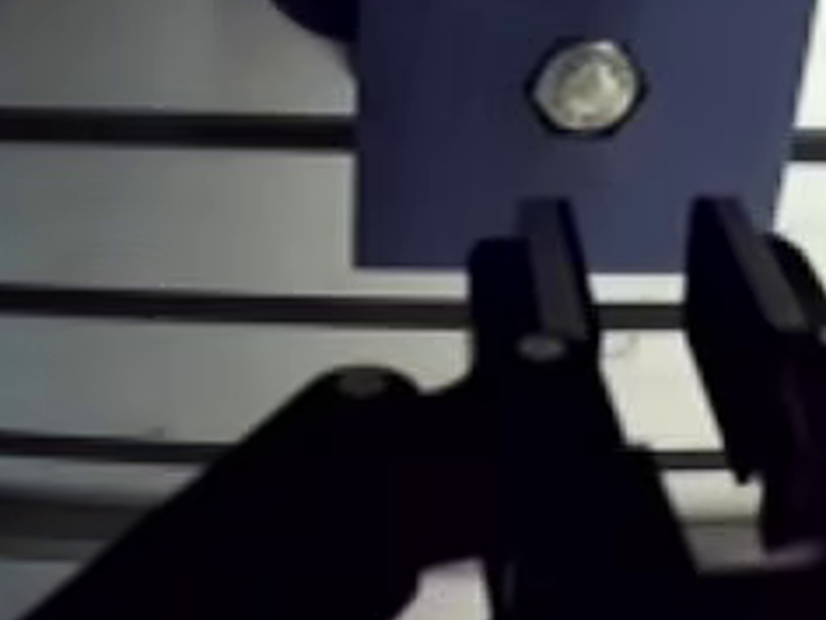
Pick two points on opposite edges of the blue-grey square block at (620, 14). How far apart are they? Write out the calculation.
Actual size: about 7.2 cm
Endpoints: (362, 14), (810, 14)
Size in the image = 810 - 362 = 448 px
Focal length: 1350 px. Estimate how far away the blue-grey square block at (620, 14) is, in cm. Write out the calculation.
Depth = focal length * actual size / size in the image = 1350 * 7.2 / 448 = 21.7 cm
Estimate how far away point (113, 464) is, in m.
0.355
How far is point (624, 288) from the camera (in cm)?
32.7
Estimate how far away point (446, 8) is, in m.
0.210
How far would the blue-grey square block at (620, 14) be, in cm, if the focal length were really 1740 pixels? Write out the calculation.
Depth = focal length * actual size / size in the image = 1740 * 7.2 / 448 = 28.0 cm
